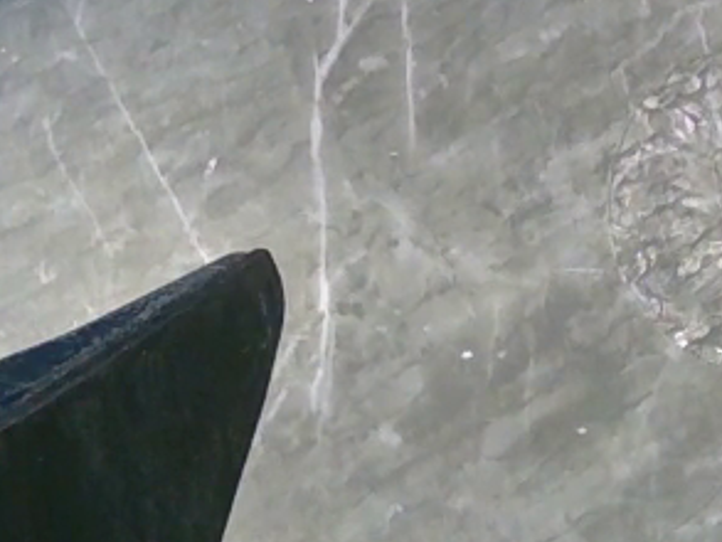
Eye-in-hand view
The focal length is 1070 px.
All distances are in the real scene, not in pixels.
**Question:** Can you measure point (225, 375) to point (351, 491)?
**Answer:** 210 millimeters

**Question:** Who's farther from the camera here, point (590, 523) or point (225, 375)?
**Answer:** Point (590, 523)

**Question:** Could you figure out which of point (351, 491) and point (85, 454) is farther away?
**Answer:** Point (351, 491)

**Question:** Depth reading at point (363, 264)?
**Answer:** 347 millimeters

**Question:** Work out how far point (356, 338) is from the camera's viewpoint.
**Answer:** 346 millimeters

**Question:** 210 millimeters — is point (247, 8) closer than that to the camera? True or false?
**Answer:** False

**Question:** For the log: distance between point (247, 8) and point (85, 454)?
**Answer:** 265 millimeters

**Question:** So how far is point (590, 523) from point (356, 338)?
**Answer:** 95 millimeters

